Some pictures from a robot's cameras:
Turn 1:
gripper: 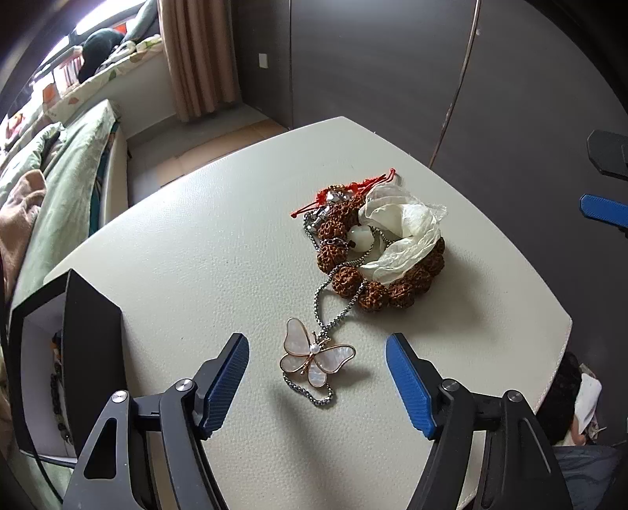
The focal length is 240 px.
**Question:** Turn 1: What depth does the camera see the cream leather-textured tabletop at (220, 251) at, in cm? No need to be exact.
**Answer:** 16

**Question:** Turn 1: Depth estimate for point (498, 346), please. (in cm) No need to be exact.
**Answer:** 13

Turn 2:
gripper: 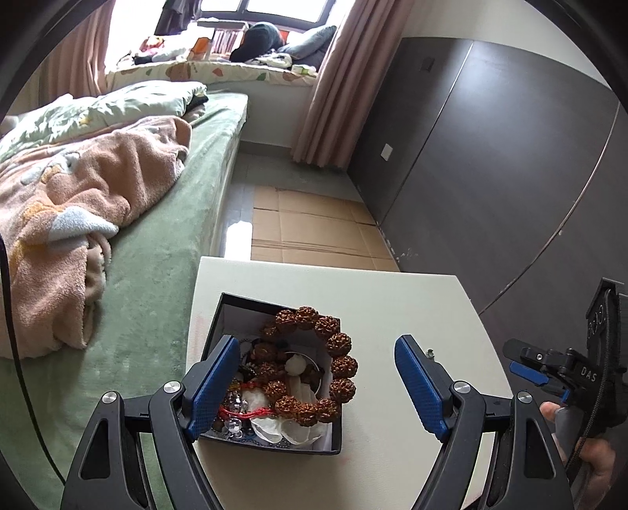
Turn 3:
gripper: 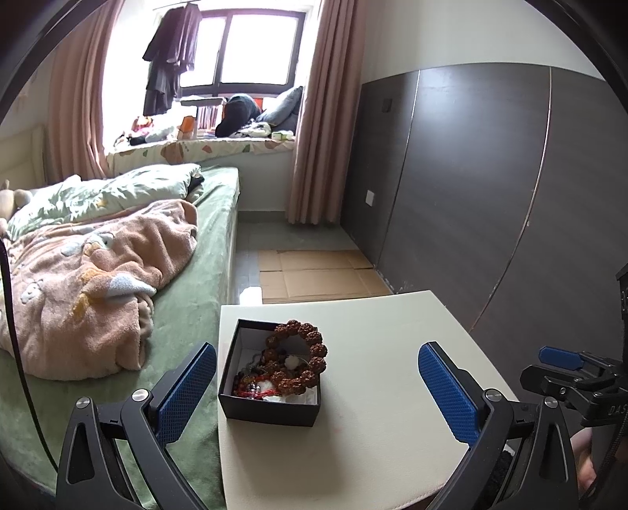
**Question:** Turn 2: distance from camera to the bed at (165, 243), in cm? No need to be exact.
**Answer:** 27

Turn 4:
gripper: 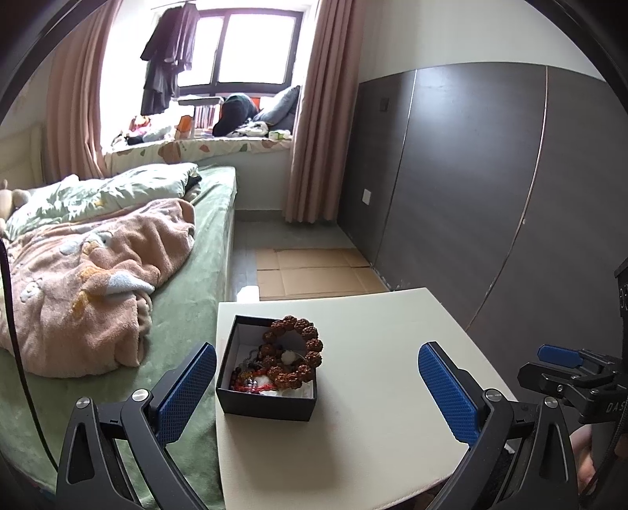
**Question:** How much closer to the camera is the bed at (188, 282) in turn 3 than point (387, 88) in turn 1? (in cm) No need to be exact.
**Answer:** 8

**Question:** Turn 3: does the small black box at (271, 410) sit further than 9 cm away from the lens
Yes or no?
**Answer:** Yes.

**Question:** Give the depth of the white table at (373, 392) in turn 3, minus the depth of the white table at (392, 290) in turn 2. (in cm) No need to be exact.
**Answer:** -5

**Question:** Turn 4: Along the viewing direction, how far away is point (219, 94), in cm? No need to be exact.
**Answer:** 185

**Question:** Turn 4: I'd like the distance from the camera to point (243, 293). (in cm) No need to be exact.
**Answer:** 110

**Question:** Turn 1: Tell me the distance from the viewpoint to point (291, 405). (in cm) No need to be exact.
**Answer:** 12

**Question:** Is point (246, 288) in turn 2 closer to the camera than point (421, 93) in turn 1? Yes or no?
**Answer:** Yes.

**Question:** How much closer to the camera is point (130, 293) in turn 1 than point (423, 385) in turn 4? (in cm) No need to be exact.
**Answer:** 16

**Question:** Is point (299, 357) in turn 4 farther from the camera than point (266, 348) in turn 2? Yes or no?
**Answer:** Yes.

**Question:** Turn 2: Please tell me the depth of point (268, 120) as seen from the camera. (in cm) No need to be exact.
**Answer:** 135

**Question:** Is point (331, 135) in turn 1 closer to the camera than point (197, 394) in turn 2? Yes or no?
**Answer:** No.

